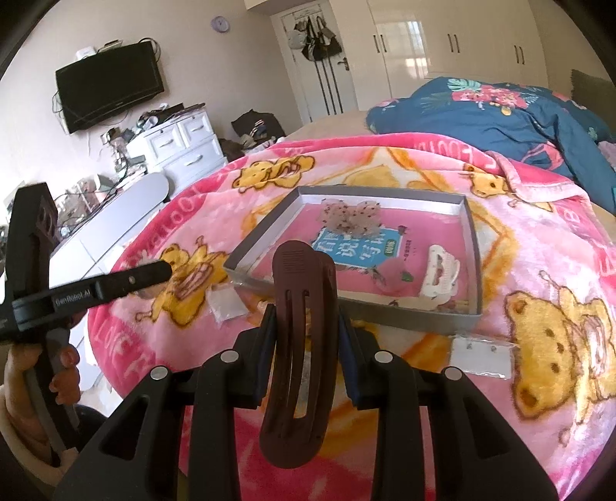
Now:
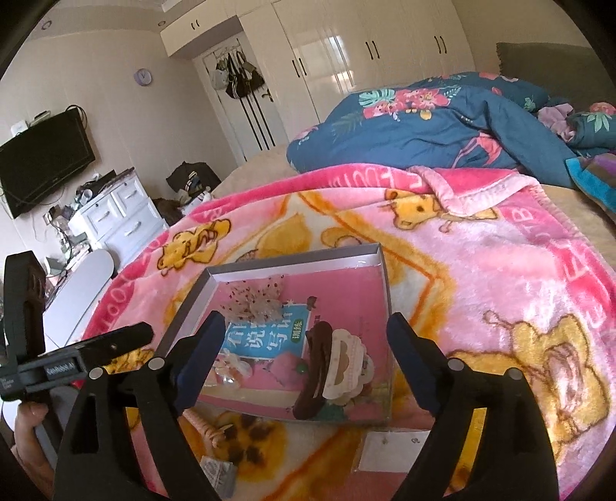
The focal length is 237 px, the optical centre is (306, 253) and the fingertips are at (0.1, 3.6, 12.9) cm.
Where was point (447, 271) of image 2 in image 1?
[513, 234]
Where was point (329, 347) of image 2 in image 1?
[427, 257]
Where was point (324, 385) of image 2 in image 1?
[422, 284]
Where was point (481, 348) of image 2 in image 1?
[537, 294]
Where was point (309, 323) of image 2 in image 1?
[401, 244]
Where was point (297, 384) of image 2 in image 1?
[394, 288]
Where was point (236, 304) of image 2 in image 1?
[332, 217]
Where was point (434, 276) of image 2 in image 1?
[502, 234]
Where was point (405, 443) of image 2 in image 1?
[486, 351]
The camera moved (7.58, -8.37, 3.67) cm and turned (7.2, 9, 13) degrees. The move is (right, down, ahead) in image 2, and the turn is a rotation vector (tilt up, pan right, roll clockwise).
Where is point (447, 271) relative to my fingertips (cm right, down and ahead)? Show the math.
In image 1: (513, 234)
Lens distortion: too large to triangulate
Estimated depth ≈ 27.2 cm
Right of the camera ≈ 18.6 cm
Down from the camera ≈ 2.3 cm
From the fingertips = (right, down, depth) - fingertips = (18.6, 2.3, 27.2) - (0.1, 3.6, 12.9) = (18.5, -1.3, 14.3) cm
Is that point where the fingertips would close? no
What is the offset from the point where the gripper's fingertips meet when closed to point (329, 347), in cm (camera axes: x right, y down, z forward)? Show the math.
In image 1: (427, 257)
Lens distortion: too large to triangulate
Estimated depth ≈ 22.6 cm
Right of the camera ≈ 2.4 cm
Down from the camera ≈ 9.5 cm
From the fingertips = (right, down, depth) - fingertips = (2.4, 9.5, 22.6) - (0.1, 3.6, 12.9) = (2.3, 5.9, 9.7) cm
Is that point where the fingertips would close? no
